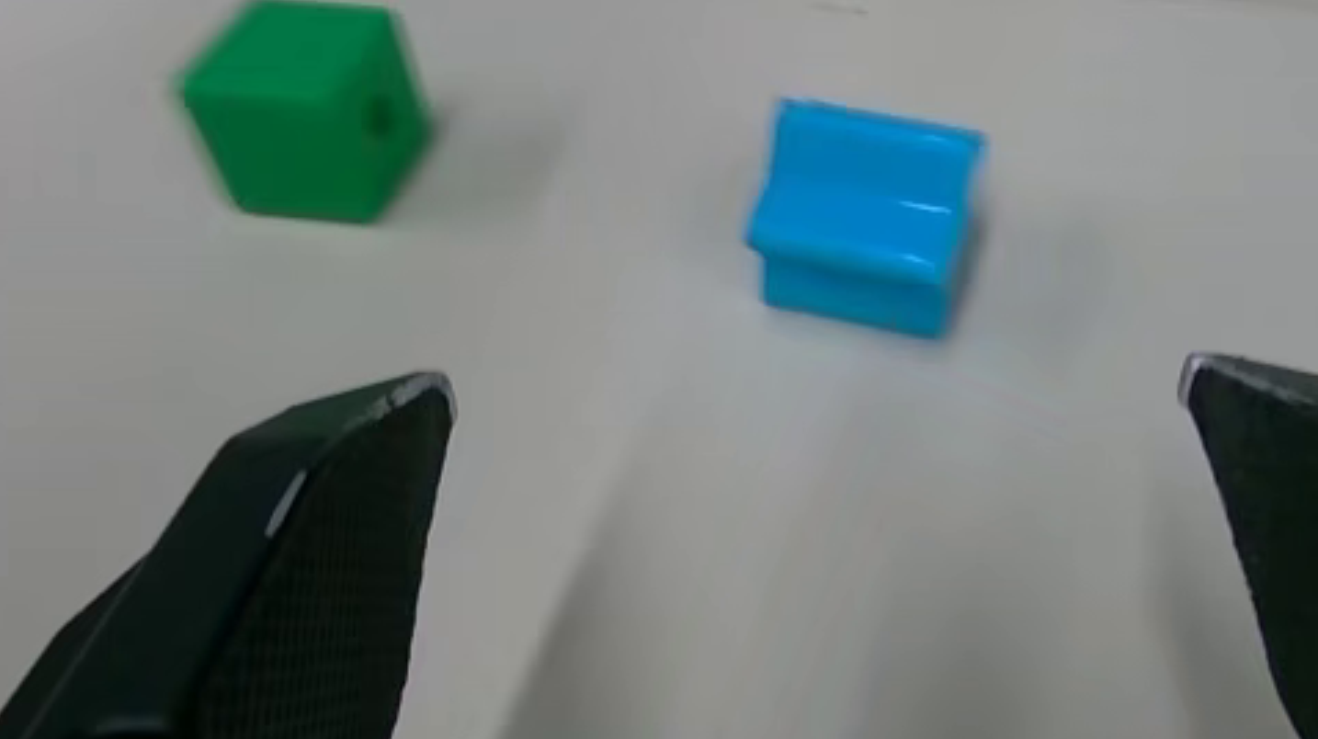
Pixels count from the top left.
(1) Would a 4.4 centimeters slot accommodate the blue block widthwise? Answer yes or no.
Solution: Yes.
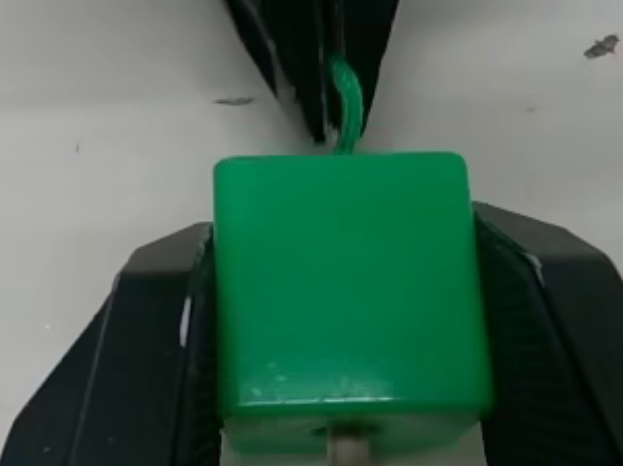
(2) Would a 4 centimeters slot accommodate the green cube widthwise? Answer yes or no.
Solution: Yes.
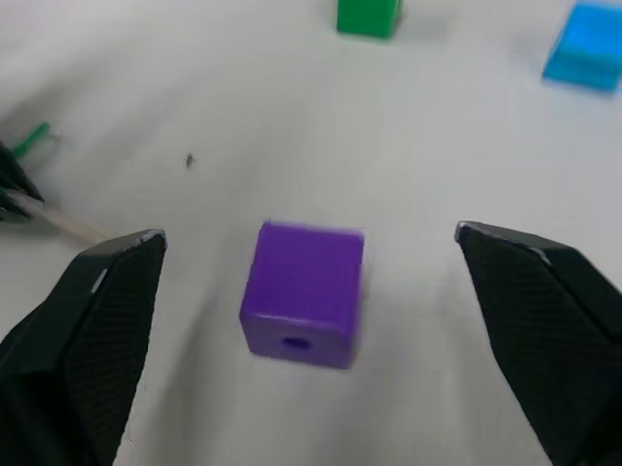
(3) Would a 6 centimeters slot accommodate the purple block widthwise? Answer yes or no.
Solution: Yes.
